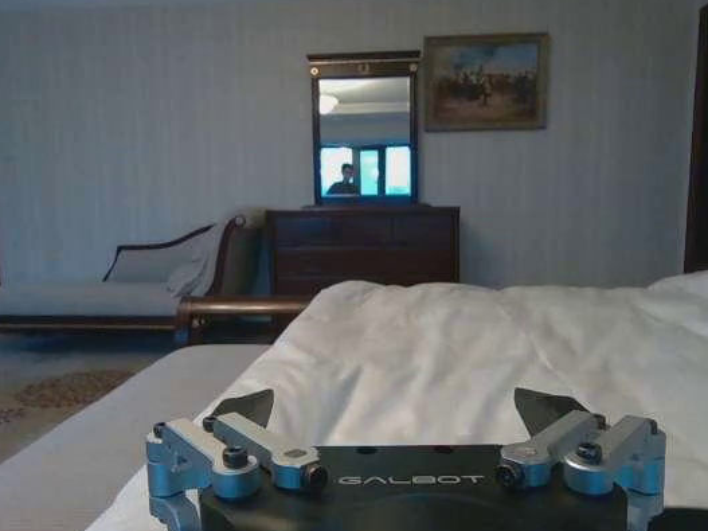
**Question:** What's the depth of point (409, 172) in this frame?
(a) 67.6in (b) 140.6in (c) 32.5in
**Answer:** b

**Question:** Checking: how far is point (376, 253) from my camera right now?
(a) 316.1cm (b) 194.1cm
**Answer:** a

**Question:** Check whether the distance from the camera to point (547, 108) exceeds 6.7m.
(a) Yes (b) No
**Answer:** b

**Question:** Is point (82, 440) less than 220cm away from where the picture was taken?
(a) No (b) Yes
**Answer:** b

